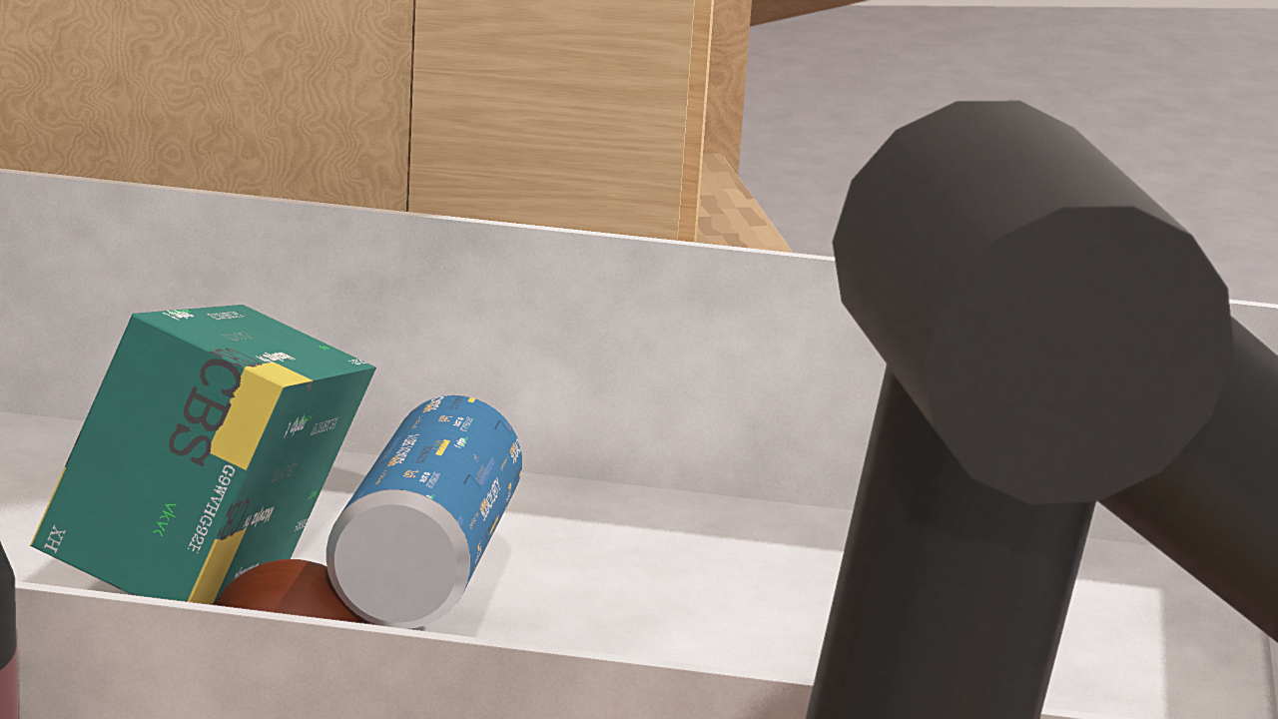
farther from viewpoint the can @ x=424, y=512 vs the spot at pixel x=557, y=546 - the spot at pixel x=557, y=546
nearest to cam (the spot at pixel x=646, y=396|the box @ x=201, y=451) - the box @ x=201, y=451
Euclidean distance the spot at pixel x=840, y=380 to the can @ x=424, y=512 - 0.30 m
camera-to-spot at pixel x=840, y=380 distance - 1.31 m
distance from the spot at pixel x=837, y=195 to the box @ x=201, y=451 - 3.63 m
